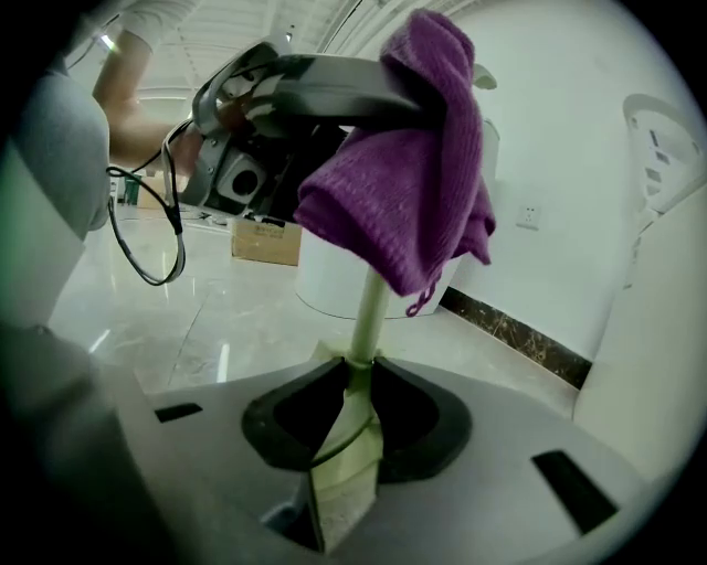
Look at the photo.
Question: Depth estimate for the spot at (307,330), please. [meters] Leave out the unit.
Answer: 0.305

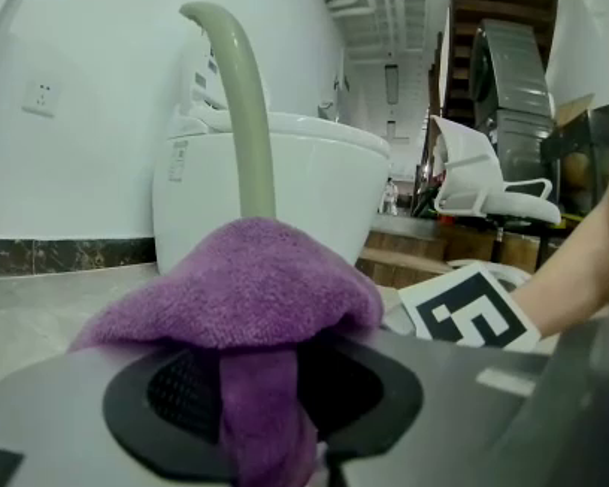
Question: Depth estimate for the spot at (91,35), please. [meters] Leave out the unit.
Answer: 0.256

